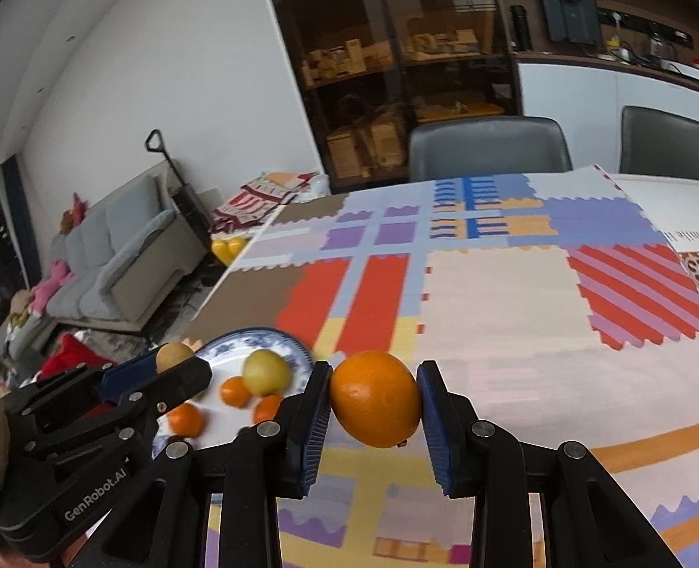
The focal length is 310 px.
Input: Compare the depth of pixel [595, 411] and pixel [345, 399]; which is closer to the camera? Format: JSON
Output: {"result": "pixel [345, 399]"}
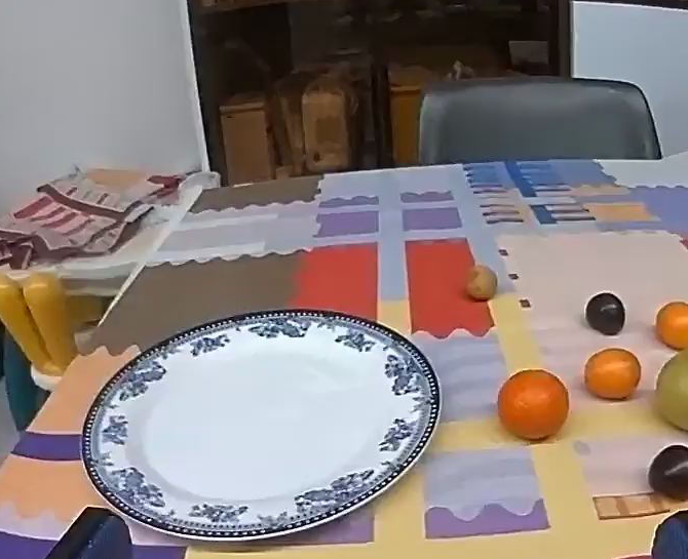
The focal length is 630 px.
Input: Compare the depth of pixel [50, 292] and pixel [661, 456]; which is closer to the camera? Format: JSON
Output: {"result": "pixel [661, 456]"}
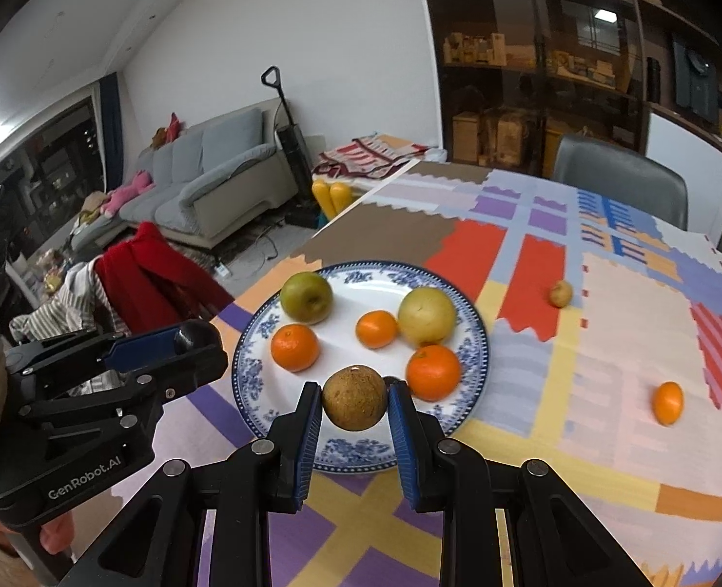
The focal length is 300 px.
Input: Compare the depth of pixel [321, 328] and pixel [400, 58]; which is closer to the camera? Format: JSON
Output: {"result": "pixel [321, 328]"}
